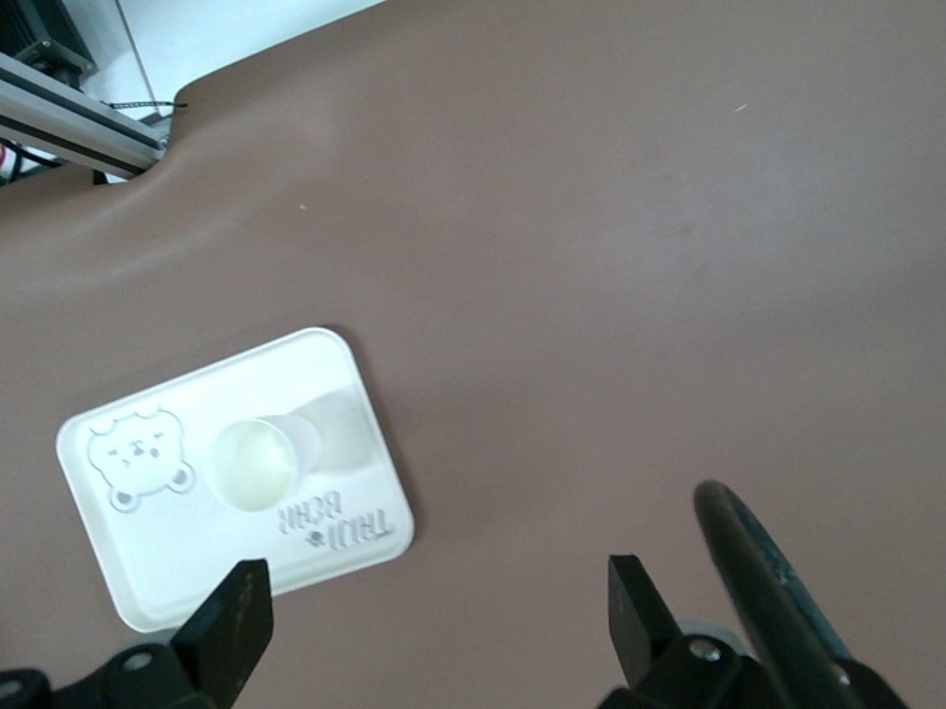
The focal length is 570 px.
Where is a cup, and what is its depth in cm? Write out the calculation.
Pixel: (260, 457)
Endpoints: (211, 472), (322, 453)
Span in the image = sqrt((322 - 211)^2 + (472 - 453)^2) = 113 px
True span ≈ 9.7 cm
Distance = focal length * true span / span in the image = 570 * 9.7 / 113 = 48.9 cm
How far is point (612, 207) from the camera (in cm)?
48.2
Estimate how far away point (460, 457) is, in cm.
51.0
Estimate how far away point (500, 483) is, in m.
0.508
